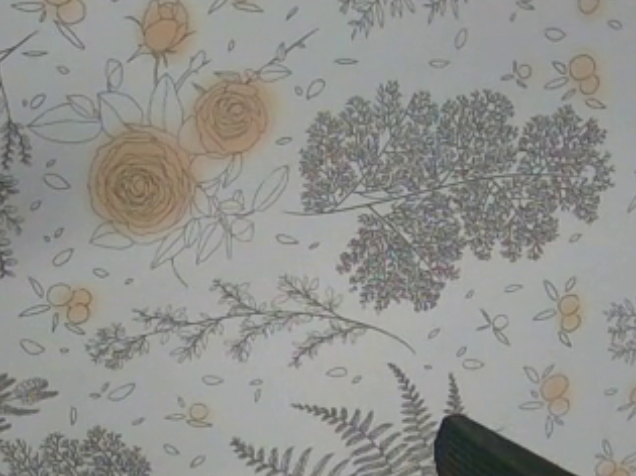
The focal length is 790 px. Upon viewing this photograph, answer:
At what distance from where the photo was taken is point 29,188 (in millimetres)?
279

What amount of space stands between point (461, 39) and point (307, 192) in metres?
0.082

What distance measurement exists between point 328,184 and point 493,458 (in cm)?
19.9

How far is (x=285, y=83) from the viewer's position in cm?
30.2

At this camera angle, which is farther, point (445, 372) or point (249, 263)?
point (445, 372)

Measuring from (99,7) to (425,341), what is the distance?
0.593ft

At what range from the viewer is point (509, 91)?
1.078 feet

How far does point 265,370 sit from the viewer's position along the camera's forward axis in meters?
0.315

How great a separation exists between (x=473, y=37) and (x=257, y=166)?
0.096 metres

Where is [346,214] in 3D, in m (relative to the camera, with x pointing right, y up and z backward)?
(0.010, 0.008, -0.316)

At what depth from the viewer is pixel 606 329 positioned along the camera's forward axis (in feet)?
1.176

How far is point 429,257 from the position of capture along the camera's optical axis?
32.9 centimetres

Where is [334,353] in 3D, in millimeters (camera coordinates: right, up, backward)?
(6, -47, -323)

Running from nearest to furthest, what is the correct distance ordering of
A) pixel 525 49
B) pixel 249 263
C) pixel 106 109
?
pixel 106 109 → pixel 249 263 → pixel 525 49

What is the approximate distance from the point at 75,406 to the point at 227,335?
2.57 inches

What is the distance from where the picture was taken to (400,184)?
321 millimetres

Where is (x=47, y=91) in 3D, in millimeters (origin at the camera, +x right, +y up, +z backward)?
(-95, 52, -276)

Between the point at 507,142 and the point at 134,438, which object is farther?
the point at 507,142

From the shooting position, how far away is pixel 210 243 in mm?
301

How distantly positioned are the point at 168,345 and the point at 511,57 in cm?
17.3

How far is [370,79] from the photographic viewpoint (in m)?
0.311

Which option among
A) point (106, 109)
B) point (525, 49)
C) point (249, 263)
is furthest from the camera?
point (525, 49)
